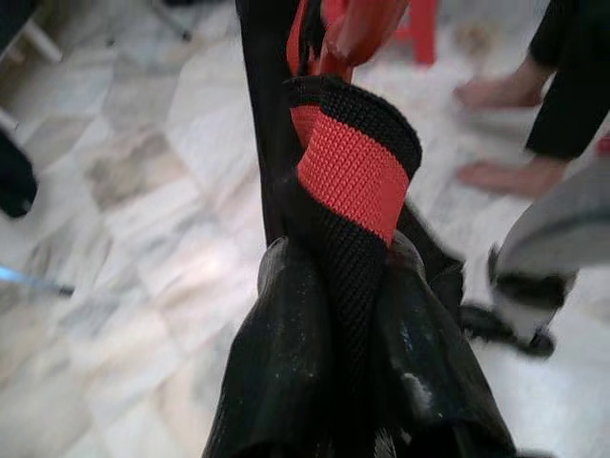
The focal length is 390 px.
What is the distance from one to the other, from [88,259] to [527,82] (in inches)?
48.33

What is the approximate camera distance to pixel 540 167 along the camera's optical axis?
85.4 cm

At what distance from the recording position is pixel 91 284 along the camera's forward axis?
3.570ft

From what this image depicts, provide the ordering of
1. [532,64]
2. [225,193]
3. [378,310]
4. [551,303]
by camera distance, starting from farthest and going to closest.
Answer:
[225,193]
[532,64]
[551,303]
[378,310]

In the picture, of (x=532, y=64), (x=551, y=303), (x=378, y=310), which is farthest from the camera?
(x=532, y=64)

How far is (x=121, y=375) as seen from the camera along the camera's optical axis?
0.94 metres

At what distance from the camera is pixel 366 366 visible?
0.198ft

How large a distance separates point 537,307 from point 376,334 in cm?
48.7

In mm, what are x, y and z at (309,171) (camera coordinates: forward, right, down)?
(67, 0, -10)

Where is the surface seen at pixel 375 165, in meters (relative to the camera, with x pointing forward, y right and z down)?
(0.064, 0.011, -0.010)

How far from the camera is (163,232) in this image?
1.10 meters

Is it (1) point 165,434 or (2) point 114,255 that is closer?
(1) point 165,434

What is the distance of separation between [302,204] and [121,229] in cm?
121.2

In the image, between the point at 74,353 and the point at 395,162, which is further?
the point at 74,353

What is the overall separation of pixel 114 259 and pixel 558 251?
1083 mm

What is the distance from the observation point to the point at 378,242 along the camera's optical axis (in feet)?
0.21

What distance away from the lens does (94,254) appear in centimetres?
113.5

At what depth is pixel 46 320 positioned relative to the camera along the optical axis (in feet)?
3.53

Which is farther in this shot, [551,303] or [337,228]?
[551,303]

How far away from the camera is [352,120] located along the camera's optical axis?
64mm

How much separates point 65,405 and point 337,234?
114.7cm

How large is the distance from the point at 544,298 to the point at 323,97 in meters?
0.47

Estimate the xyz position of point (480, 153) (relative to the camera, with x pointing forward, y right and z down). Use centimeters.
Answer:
(96.9, 42.9, -18.7)
